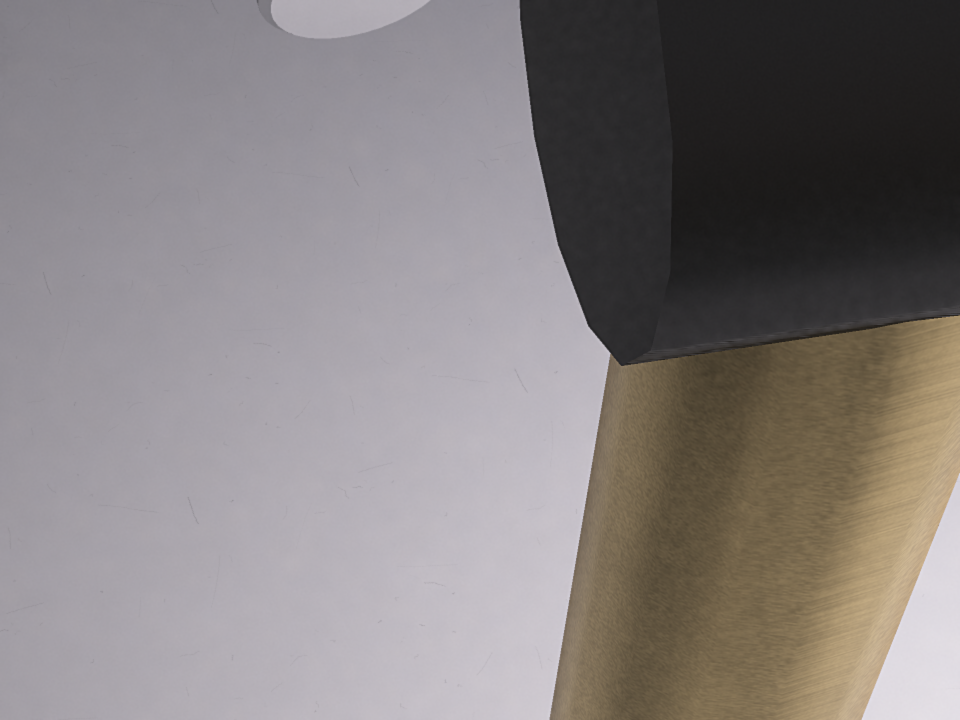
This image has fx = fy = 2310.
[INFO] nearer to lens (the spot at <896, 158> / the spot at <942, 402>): The spot at <896, 158>
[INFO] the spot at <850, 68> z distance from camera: 31.5 centimeters
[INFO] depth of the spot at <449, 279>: 114.8 centimeters
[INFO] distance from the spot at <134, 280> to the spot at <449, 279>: 15.6 centimeters
